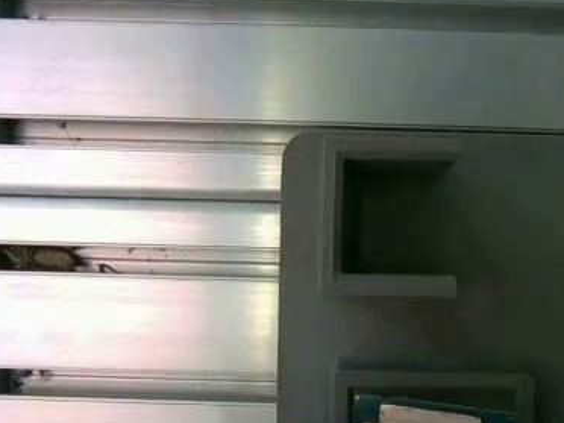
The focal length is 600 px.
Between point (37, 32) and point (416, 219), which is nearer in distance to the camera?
point (416, 219)

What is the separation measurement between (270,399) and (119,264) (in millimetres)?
65

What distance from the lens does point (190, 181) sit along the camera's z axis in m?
0.195

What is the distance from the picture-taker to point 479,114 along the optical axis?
0.185m

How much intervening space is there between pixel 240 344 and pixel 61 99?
0.096m

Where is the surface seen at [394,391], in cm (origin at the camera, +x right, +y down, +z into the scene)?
(3.2, 5.2, 16.6)

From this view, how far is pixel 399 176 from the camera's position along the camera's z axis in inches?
6.90

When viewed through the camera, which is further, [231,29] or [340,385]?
[231,29]

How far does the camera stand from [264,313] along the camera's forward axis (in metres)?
0.189

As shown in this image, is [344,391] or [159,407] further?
[159,407]

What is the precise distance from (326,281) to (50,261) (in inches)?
4.13

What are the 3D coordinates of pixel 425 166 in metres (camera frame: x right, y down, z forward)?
(0.038, -0.012, 0.156)

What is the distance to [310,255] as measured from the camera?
18.3 cm

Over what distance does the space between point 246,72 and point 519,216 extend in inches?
3.78

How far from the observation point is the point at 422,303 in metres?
0.177

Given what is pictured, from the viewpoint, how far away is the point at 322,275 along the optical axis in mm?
144

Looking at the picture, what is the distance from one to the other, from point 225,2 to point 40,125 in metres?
0.071

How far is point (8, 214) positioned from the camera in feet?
0.663

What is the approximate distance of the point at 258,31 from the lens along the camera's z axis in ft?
0.638

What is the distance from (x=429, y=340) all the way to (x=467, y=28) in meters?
0.099

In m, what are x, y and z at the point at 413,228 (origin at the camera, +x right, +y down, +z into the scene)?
(0.040, 0.005, 0.179)
